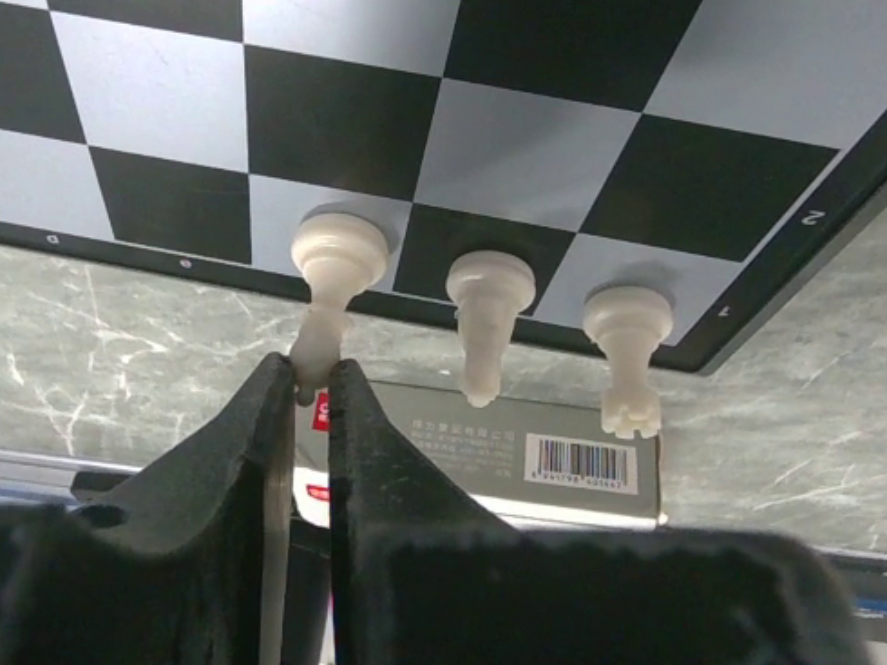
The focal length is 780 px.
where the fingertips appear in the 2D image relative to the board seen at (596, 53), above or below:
below
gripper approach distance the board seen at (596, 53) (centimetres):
1.5
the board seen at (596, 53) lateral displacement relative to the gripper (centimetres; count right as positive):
4.2
